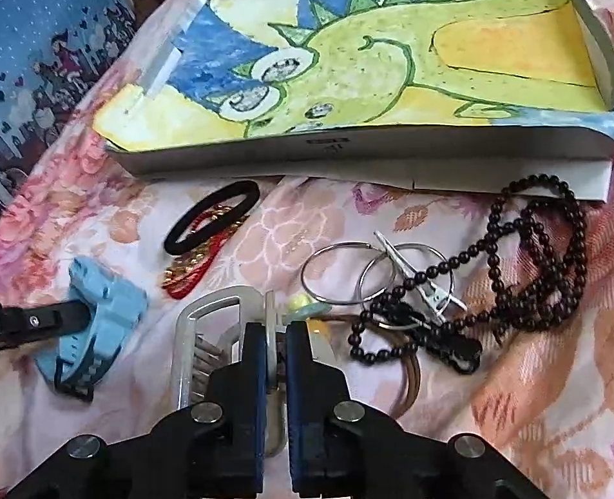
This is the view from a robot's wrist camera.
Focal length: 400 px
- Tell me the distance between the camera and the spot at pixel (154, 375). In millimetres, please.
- 183mm
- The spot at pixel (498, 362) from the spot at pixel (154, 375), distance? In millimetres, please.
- 160mm
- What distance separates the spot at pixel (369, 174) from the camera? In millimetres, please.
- 215mm
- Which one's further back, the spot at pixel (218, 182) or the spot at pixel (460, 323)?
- the spot at pixel (218, 182)
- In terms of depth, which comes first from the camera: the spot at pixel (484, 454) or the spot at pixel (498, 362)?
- the spot at pixel (484, 454)
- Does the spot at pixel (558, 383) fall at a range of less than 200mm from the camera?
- yes
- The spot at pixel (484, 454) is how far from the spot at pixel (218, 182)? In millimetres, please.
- 226mm
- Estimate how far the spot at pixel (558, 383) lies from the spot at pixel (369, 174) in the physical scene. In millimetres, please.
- 145mm
